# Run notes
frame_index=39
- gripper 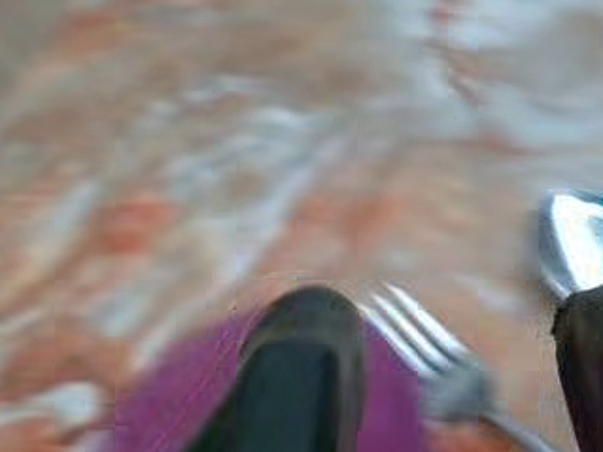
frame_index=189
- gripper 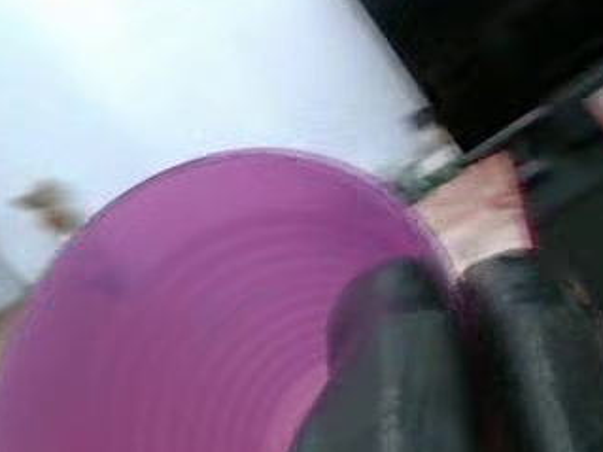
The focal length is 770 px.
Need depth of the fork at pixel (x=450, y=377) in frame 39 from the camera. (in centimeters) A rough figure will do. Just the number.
24
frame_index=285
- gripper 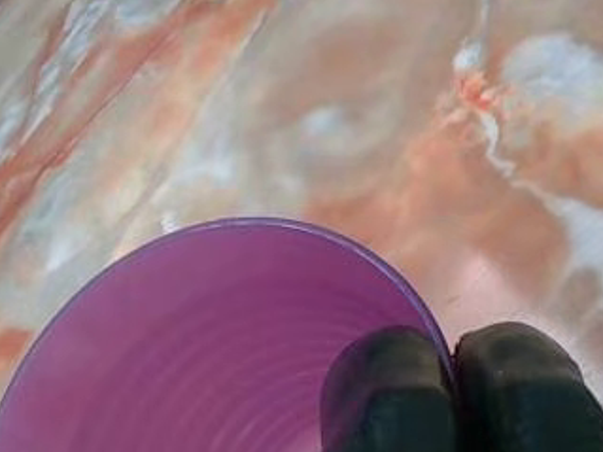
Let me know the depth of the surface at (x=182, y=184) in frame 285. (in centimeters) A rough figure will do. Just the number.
34
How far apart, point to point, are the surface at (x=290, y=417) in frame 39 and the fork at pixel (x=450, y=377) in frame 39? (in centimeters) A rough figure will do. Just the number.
18
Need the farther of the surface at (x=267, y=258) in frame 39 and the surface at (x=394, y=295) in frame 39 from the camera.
surface at (x=267, y=258) in frame 39
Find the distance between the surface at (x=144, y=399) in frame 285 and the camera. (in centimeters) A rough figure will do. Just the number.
15
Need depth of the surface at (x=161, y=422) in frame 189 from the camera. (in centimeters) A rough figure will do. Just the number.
13
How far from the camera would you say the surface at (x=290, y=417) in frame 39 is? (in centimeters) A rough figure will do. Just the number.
7
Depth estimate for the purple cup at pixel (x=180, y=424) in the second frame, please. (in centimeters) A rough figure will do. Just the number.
13
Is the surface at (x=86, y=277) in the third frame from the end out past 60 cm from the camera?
no
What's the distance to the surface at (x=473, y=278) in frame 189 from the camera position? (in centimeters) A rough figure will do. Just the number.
9
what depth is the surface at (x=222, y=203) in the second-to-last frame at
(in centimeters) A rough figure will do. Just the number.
13
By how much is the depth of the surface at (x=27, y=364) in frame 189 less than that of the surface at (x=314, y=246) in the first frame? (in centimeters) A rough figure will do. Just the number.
20
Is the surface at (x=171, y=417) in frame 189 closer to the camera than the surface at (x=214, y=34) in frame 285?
yes
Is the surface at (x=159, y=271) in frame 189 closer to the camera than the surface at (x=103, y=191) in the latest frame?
yes
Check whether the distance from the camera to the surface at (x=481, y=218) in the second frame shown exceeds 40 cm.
yes
